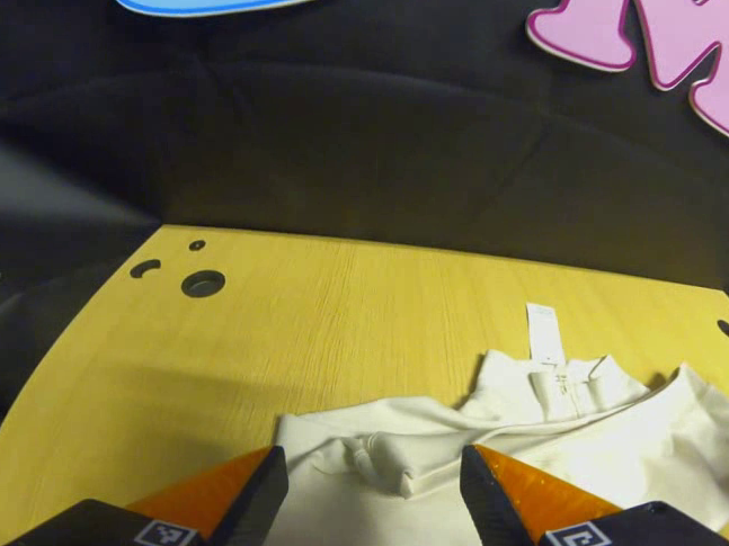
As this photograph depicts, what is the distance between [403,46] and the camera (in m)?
0.265

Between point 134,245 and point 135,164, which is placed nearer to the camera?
point 135,164

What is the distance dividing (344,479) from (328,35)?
1.349 feet

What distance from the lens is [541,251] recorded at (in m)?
0.483

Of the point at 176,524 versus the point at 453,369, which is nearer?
the point at 176,524

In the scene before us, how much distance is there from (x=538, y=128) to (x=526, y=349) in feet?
0.895

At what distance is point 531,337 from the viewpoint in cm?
38.1

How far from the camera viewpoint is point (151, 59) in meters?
0.258

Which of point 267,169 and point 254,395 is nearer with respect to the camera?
point 254,395

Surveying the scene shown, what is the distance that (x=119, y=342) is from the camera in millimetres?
324

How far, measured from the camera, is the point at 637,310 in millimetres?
432

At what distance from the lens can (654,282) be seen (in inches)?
20.01

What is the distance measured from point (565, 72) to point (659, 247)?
1.204ft

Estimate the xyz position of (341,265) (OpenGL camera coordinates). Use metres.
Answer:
(-0.030, 0.012, -0.473)

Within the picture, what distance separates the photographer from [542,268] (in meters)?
0.508

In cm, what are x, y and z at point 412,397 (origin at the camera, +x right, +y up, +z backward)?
(4.1, -12.1, -28.8)

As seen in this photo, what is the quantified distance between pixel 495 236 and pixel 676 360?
0.336 metres
